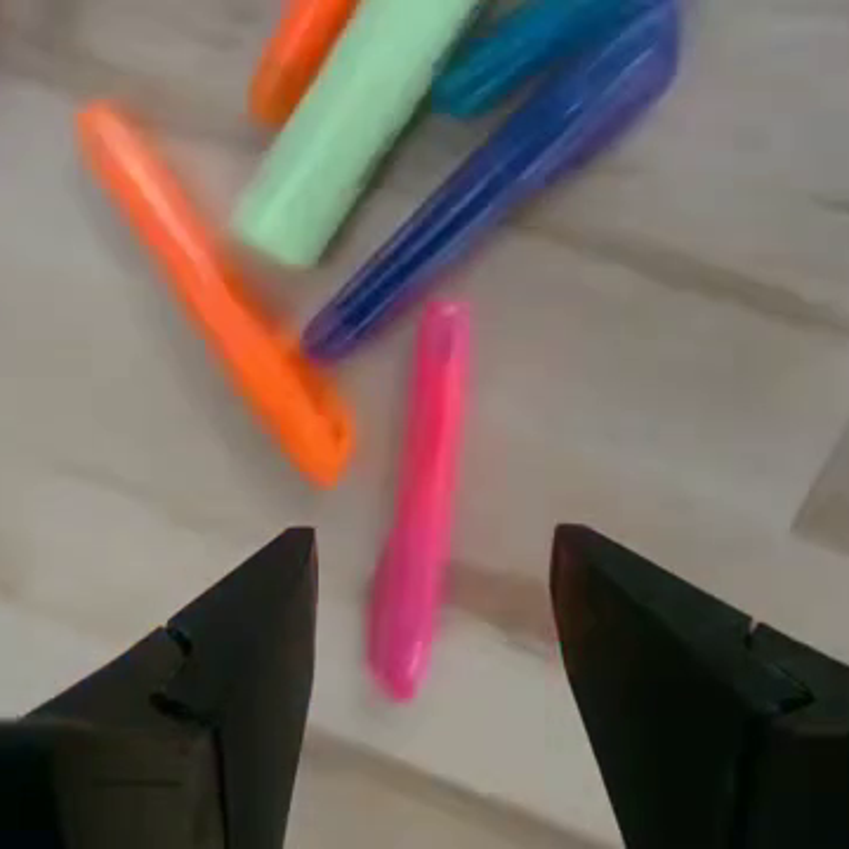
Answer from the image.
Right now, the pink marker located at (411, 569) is 0.053 meters from the gripper tips.
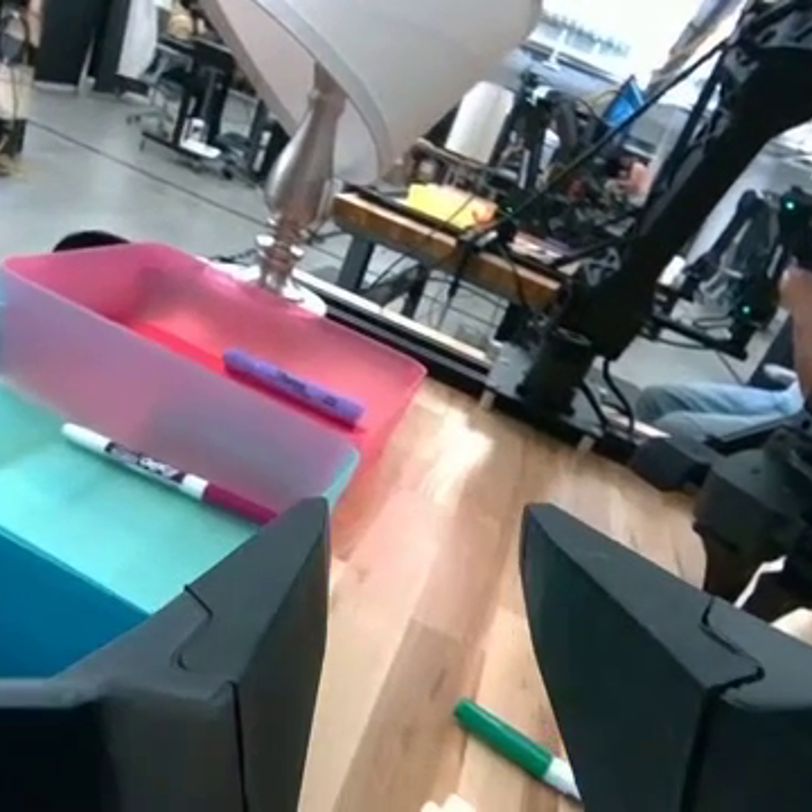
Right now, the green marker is 0.252 meters from the gripper tips.
